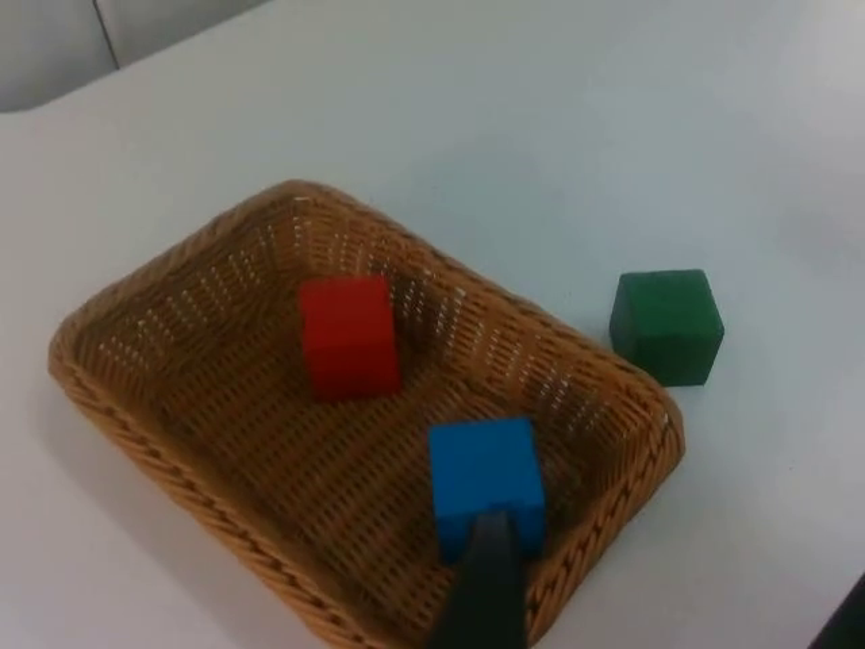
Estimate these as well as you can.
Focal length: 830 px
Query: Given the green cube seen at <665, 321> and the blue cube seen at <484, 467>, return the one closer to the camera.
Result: The blue cube is nearer the lens.
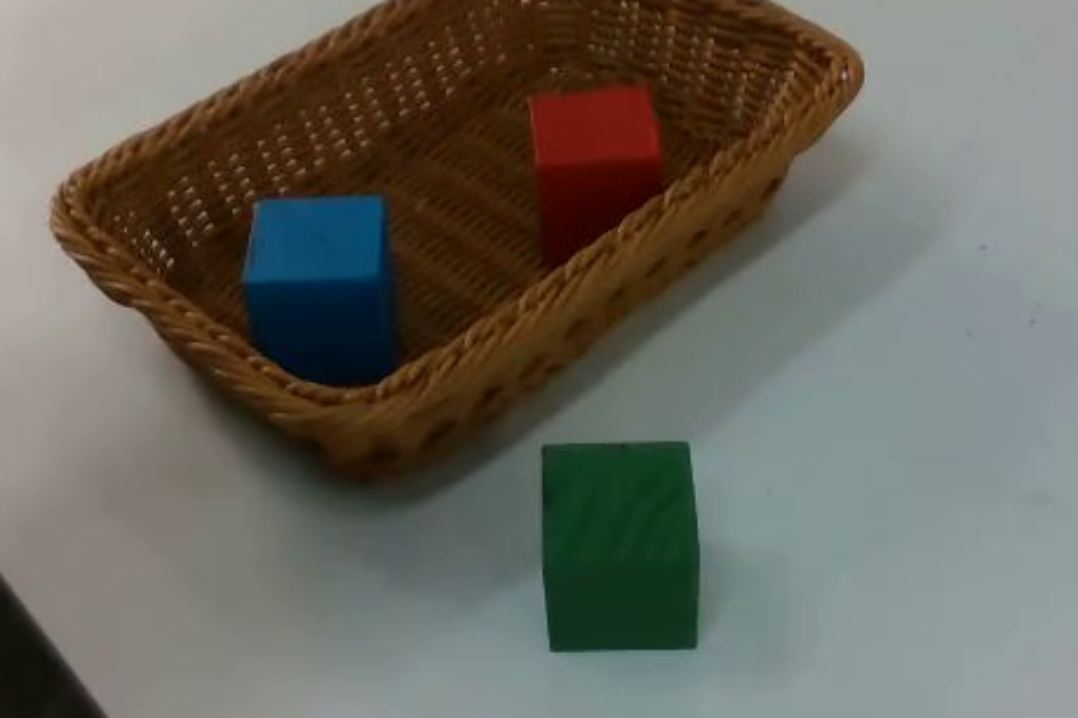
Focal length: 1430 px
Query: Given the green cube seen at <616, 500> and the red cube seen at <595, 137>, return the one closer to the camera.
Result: The green cube is nearer the lens.
